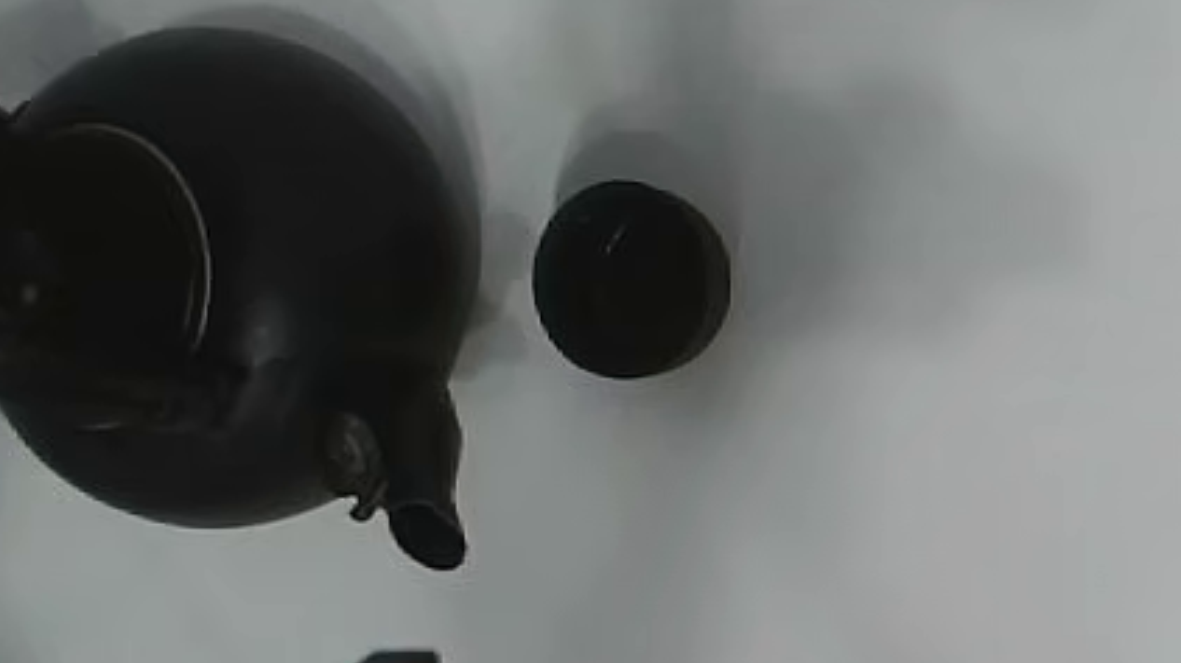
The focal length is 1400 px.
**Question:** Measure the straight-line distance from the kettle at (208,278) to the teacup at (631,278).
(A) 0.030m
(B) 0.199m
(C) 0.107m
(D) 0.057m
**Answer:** C

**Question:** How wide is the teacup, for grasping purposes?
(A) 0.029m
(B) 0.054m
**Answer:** B

